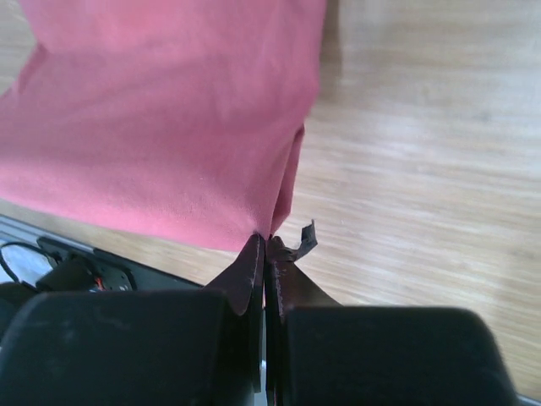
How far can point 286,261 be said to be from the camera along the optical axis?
109 mm

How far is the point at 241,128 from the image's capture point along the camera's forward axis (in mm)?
220

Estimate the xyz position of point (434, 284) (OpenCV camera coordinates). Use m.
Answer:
(0.133, 0.067, 0.268)

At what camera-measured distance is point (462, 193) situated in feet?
0.717

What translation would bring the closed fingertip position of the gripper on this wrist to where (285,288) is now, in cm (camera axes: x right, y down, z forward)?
(0.6, 0.4, -6.3)

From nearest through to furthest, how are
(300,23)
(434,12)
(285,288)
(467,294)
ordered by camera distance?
(285,288), (434,12), (300,23), (467,294)

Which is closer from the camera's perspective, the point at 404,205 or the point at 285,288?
the point at 285,288

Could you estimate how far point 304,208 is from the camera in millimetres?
281

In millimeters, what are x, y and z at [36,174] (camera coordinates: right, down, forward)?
(-171, -20, 239)

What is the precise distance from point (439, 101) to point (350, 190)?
0.285 feet

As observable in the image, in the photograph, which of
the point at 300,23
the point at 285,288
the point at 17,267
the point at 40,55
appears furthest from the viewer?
the point at 17,267

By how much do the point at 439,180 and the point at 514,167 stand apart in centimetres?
4.1

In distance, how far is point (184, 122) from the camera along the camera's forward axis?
0.232 metres

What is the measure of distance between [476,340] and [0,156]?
12.32 inches

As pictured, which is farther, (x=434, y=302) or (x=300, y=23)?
(x=434, y=302)

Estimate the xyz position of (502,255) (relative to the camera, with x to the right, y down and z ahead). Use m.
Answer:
(0.162, 0.037, 0.230)

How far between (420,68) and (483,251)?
0.138 metres

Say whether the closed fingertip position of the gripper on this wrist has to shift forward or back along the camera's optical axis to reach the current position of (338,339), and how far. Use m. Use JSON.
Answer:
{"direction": "back", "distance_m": 0.118}

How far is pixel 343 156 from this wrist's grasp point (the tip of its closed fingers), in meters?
0.118

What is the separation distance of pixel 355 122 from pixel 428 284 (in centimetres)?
14.9

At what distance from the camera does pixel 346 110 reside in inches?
8.71

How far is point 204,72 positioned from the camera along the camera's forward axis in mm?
233

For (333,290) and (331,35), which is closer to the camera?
(331,35)

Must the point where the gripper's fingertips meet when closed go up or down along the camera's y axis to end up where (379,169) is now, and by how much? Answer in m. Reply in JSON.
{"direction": "up", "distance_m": 0.041}

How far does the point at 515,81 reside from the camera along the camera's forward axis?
17.5 cm

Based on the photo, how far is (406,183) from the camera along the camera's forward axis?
232 millimetres
